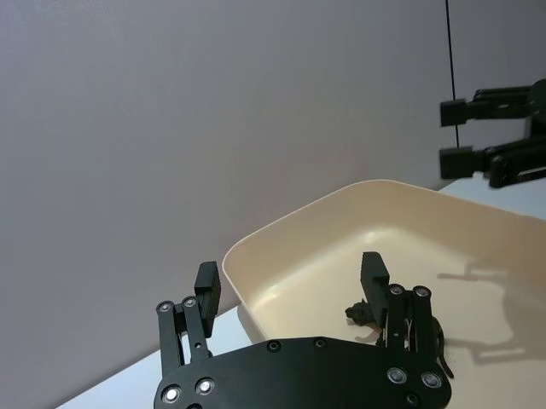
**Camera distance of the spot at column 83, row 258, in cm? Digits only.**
31.2

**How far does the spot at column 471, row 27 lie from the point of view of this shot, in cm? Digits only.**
48.5

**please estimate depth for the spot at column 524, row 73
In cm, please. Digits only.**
57.5

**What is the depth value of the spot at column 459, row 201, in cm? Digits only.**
35.1

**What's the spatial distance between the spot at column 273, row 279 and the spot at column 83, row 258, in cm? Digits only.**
20.3

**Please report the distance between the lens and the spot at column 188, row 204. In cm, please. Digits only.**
34.9

